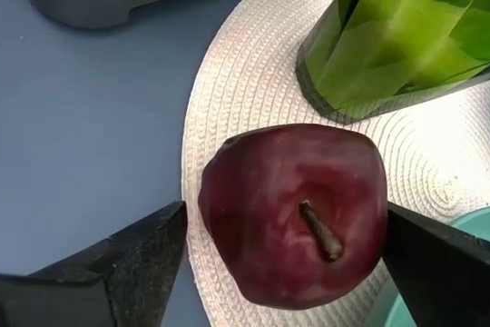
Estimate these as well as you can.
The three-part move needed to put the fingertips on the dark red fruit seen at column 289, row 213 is 0.0 inches right, 0.6 inches up and 0.9 inches back.
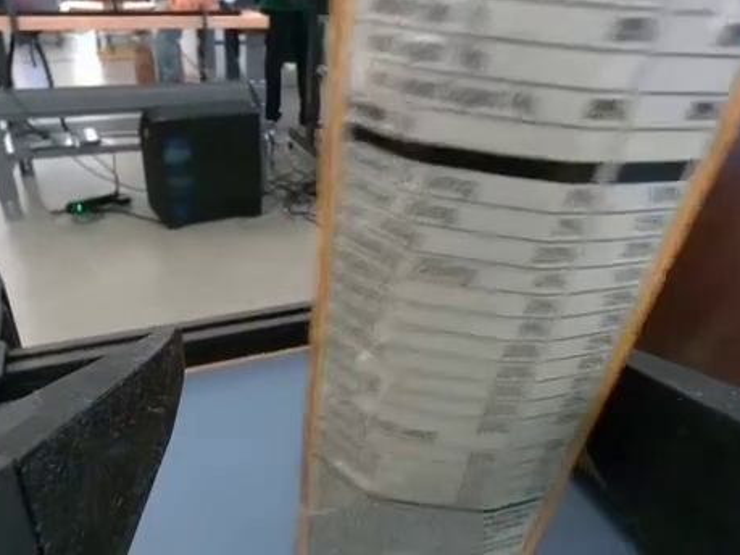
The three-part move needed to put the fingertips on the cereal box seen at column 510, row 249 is 0.4 inches right, 1.5 inches up and 1.7 inches back.
